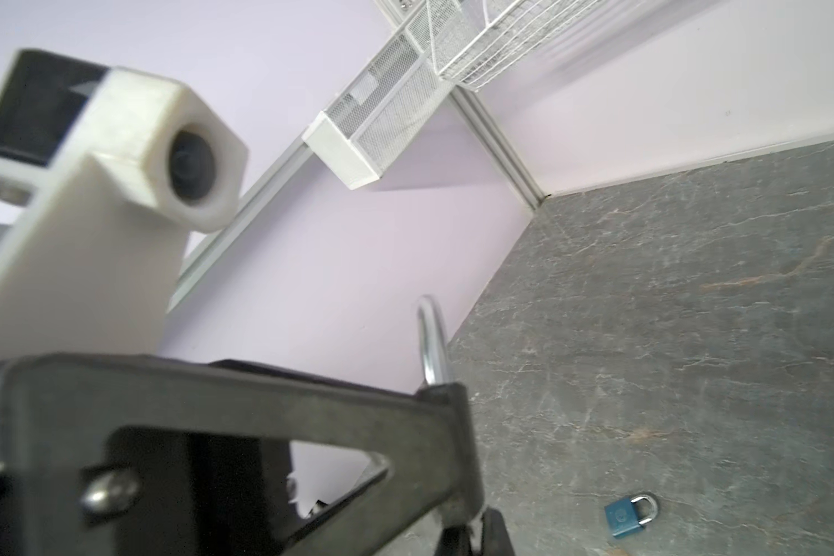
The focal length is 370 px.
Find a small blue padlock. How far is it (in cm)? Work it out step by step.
Location: (626, 520)
Edges: (608, 522), (657, 504)
Apparent size = sqrt((657 - 608)^2 + (522 - 504)^2) = 52 px
Real size: about 4.3 cm
Distance from the camera = focal length * real size / apparent size = 370 * 4.3 / 52 = 30.6 cm
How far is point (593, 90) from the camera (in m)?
0.57
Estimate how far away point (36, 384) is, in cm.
6.3
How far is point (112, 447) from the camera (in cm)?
6.7
